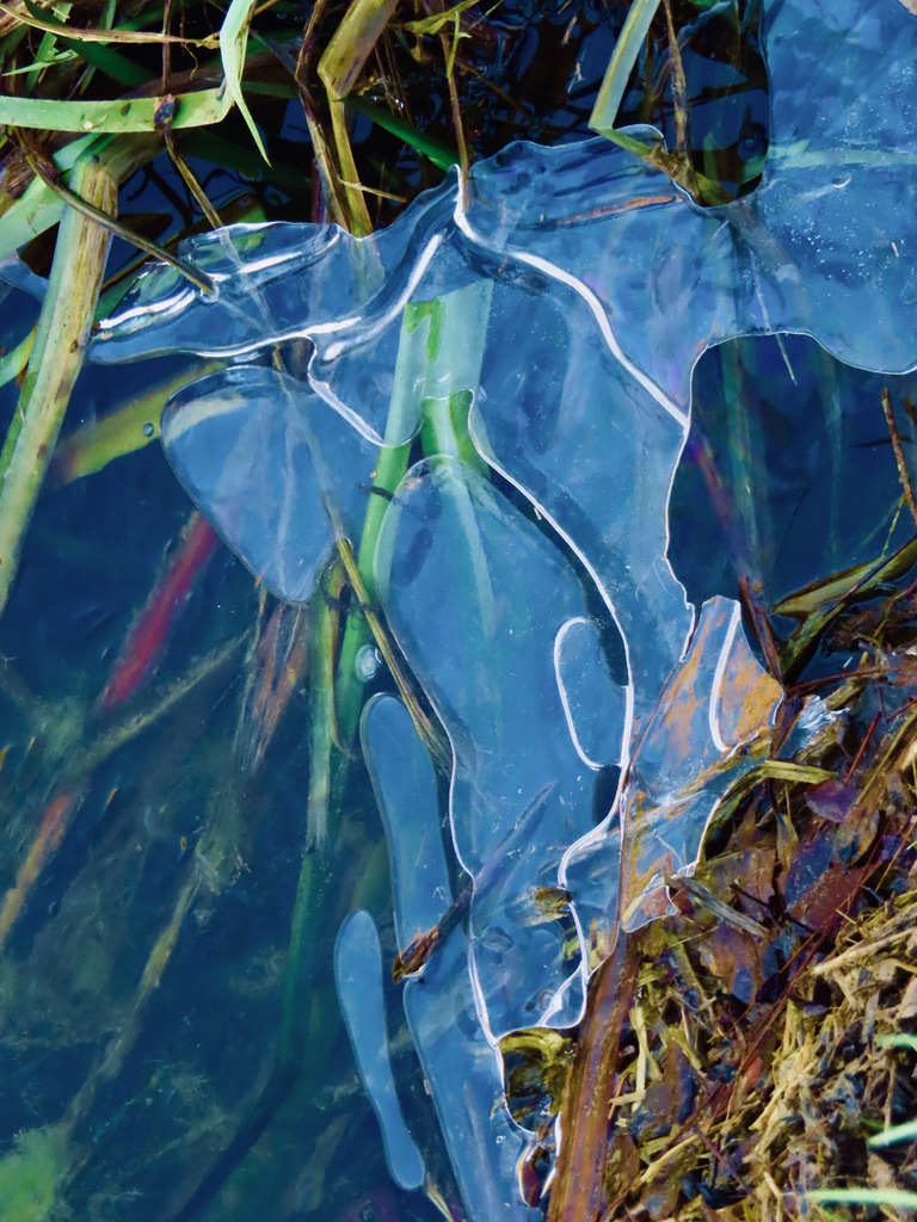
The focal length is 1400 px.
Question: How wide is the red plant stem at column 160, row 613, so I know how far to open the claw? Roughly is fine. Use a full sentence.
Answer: To grasp the red plant stem at column 160, row 613, the gripper must open about 9 mm.

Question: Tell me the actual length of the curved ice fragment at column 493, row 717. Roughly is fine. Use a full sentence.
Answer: Measured along its longest side, the curved ice fragment at column 493, row 717 is about 172 mm.

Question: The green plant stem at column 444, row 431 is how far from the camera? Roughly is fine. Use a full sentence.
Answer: From the lens, the green plant stem at column 444, row 431 is about 419 mm away.

